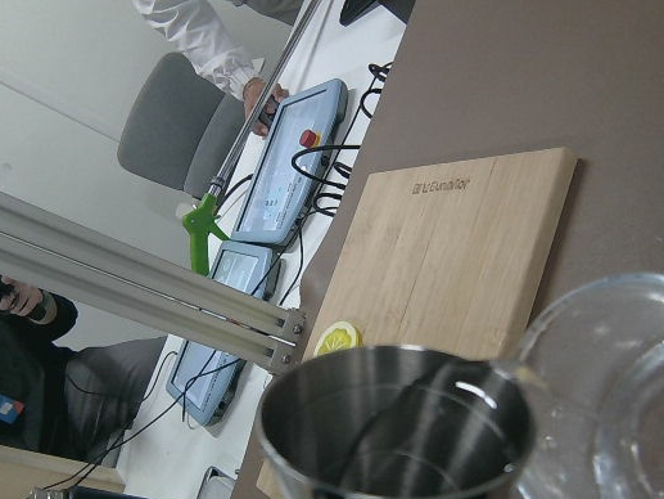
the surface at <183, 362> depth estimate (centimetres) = 107
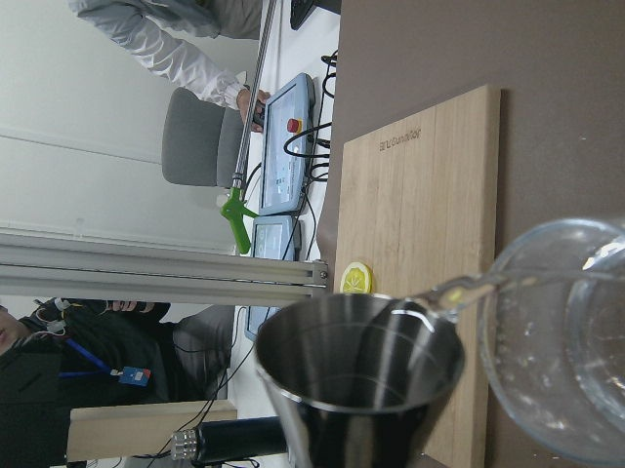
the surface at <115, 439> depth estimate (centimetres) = 107
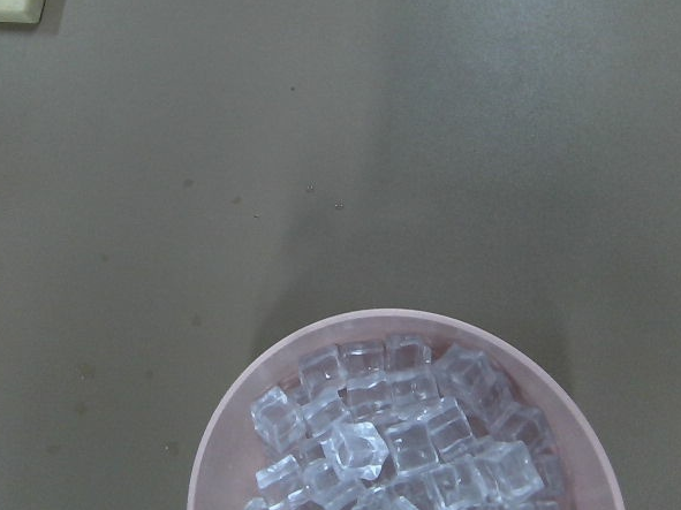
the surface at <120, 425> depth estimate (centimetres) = 38
